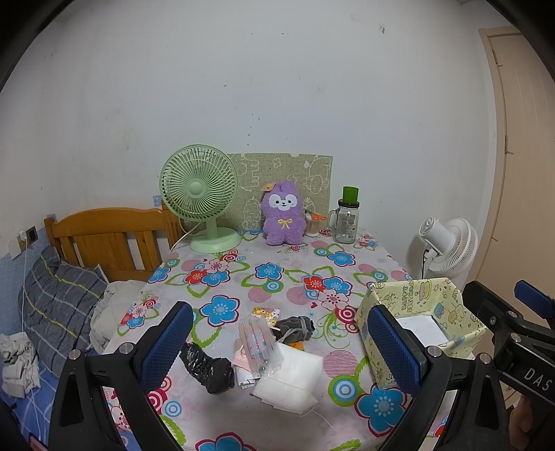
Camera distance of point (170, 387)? Roughly 23.9 cm.
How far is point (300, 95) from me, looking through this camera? The camera is 62.1 cm from point (300, 95).
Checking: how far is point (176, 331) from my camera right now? Point (176, 331) sits about 8.8 cm away.
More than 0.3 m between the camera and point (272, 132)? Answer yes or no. yes
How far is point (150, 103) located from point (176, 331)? About 87.1 cm.
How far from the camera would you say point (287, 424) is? 20.6 cm.
